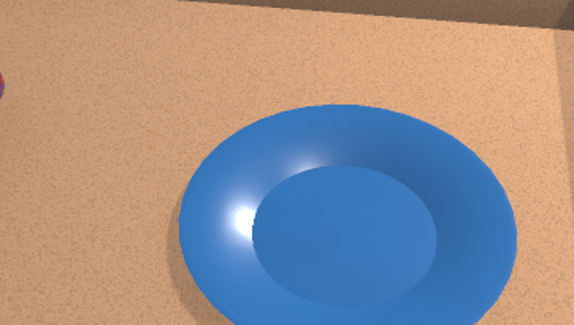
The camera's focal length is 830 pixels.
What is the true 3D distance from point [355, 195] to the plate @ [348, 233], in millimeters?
about 26 millimeters

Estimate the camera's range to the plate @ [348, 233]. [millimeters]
about 415 millimeters

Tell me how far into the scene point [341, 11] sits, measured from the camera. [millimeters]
about 551 millimeters

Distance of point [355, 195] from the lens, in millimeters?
about 432 millimeters

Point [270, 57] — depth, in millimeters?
about 519 millimeters

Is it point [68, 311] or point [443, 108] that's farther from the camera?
point [443, 108]

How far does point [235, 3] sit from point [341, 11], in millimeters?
about 72 millimeters

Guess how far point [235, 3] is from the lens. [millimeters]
about 560 millimeters

